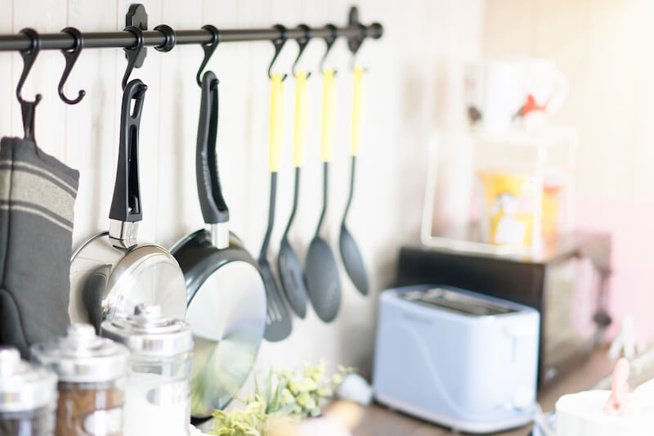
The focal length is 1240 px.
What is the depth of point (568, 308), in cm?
182.2
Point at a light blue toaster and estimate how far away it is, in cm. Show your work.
Position in the image: (456, 357)
Endpoints: (378, 330), (535, 385)
Size in the image = √((535 - 378)² + (385 - 330)²) = 166 px
Real size ≈ 22.5 cm
Distance from the camera = focal length · real size / size in the image = 1240 · 22.5 / 166 = 168.1 cm
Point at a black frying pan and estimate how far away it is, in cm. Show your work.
Position in the image: (217, 280)
Endpoints: (208, 71), (225, 405)
Size in the image = √((225 - 208)² + (405 - 71)²) = 334 px
Real size ≈ 38.9 cm
Distance from the camera = focal length · real size / size in the image = 1240 · 38.9 / 334 = 144.4 cm
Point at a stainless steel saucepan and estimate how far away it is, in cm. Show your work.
Position in the image: (118, 249)
Endpoints: (118, 315), (132, 82)
Size in the image = √((132 - 118)² + (315 - 82)²) = 233 px
Real size ≈ 24.6 cm
Distance from the camera = focal length · real size / size in the image = 1240 · 24.6 / 233 = 130.9 cm
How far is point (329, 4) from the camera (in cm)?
166.8
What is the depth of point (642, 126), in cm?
197.2
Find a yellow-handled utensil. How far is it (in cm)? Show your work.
Position in the image: (271, 289)
Endpoints: (274, 340), (276, 73)
Size in the image = √((276 - 274)² + (340 - 73)²) = 267 px
Real size ≈ 34.0 cm
Distance from the camera = focal length · real size / size in the image = 1240 · 34.0 / 267 = 157.9 cm
